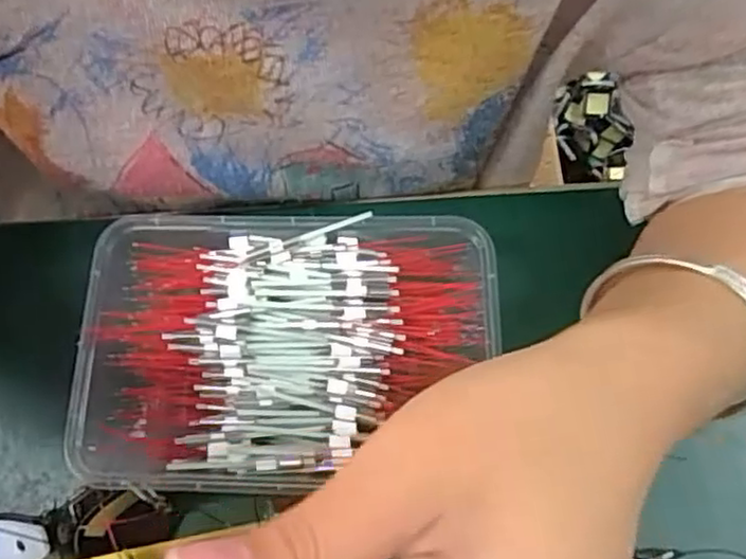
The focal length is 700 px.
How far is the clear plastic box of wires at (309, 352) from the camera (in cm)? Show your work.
Edge pixels: (77, 341), (501, 344)
Real span ≈ 18.1 cm
Apparent span = √((501 − 77)² + (344 − 341)²) = 424 px
Depth = focal length × real span ÷ apparent span = 700 × 18.1 ÷ 424 = 29.9 cm
